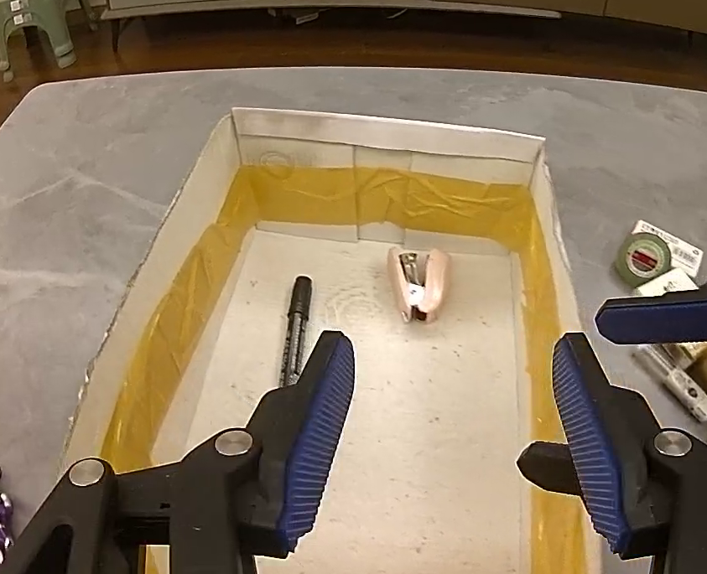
- If I'm looking through this camera, how far away is the green tape roll near (645, 252)? Tell me briefly.
- In camera coordinates, the green tape roll near (645, 252) has a depth of 39 centimeters.
- Does the spot at pixel (78, 157) lie farther from the camera than the pink stapler near (418, 284)?
- Yes.
- is the camera less than 13 centimeters away from the white cardboard box near (385, 133)
- No.
- From this vantage point, how far off is the black marker near (294, 330)? Tell me briefly.
- In this image, the depth of the black marker near (294, 330) is roughly 36 centimeters.
- depth of the spot at pixel (93, 306)
Tell me briefly.
- Measured from the camera, the spot at pixel (93, 306) is 39 centimeters away.
